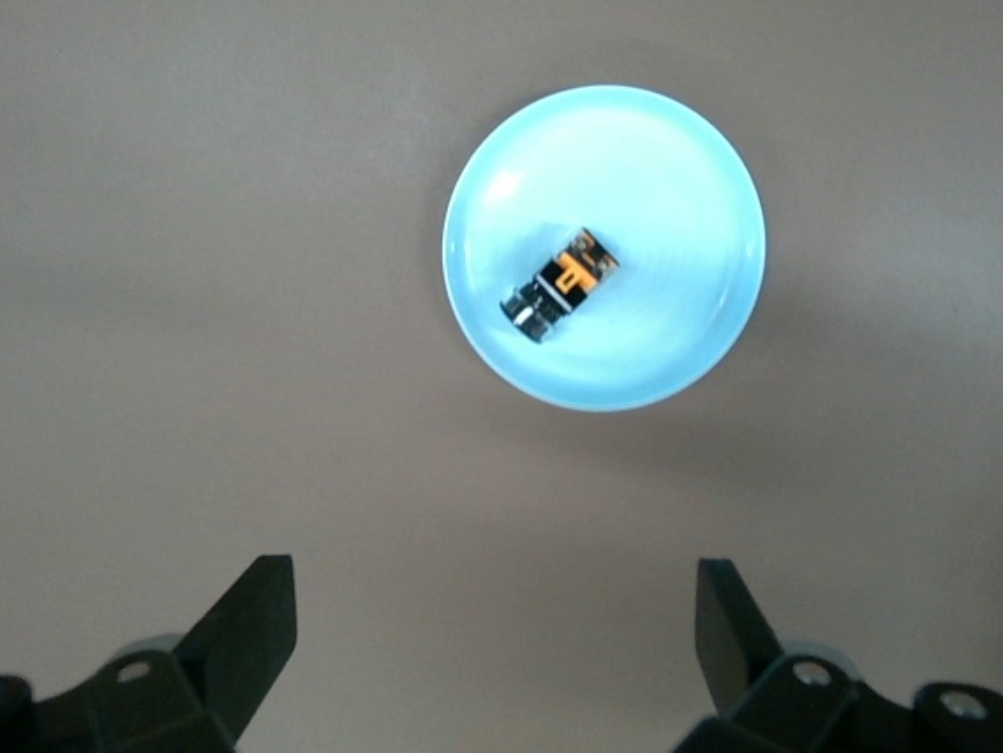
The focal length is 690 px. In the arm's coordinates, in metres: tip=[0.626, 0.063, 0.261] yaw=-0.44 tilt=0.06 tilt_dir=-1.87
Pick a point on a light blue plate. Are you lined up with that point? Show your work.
Light blue plate: at (612, 161)
Going straight down, the gripper lands at: (517, 382)
Error right in the image ≈ 0.058 m
Error up in the image ≈ 0.128 m
Image right, in the arm's axes = (cos(yaw), sin(yaw)) = (cos(-0.44), sin(-0.44)) = (0.905, -0.426)
Image up, in the arm's axes = (-sin(yaw), cos(yaw)) = (0.426, 0.905)
Move = error right × image right + error up × image up = 0.058 × (0.905, -0.426) + 0.128 × (0.426, 0.905) = (0.107, 0.091) m
Goal = tip + move = (0.626, 0.063) + (0.107, 0.091) = (0.733, 0.154) m
Distance to move = √(0.107² + 0.091²) = 0.140 m
Lined up (within 0.02 m)? 0.140 ≥ 0.02, so no
